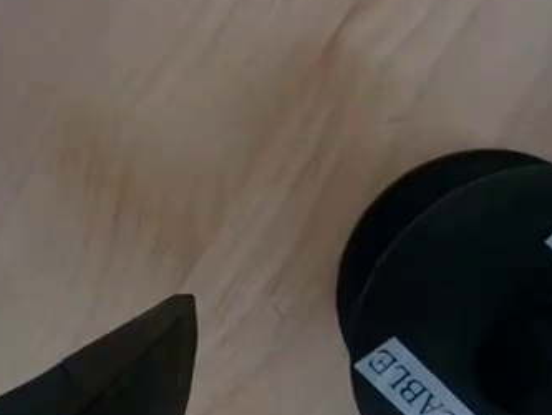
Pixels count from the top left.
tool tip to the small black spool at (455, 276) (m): 0.027
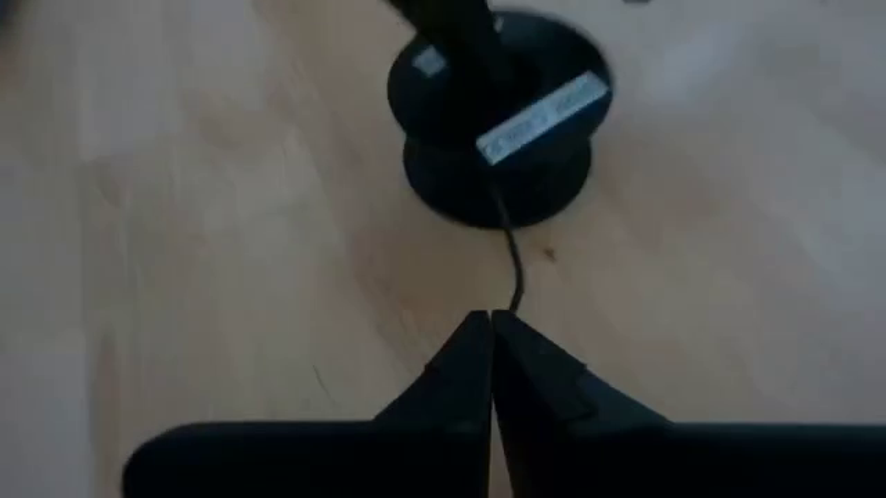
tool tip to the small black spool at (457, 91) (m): 0.075
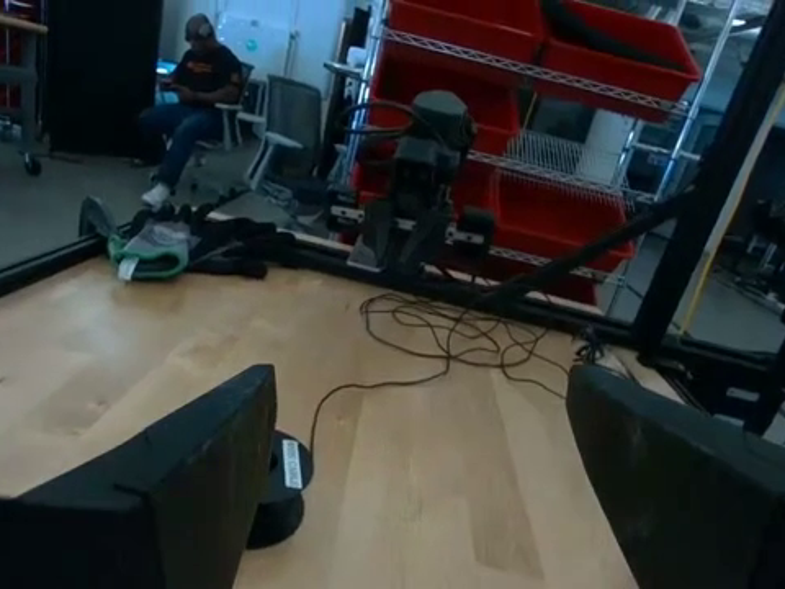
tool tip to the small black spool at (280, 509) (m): 0.212
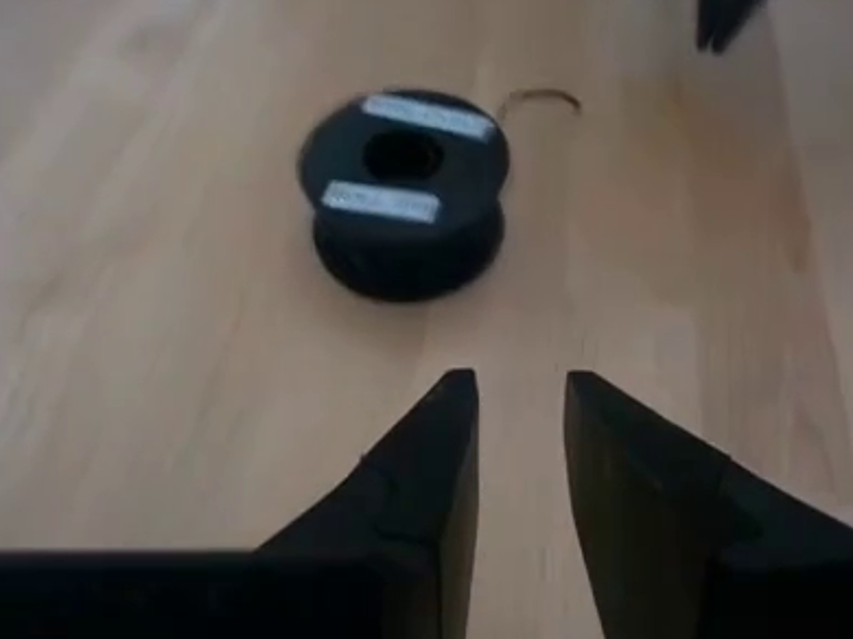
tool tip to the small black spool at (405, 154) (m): 0.141
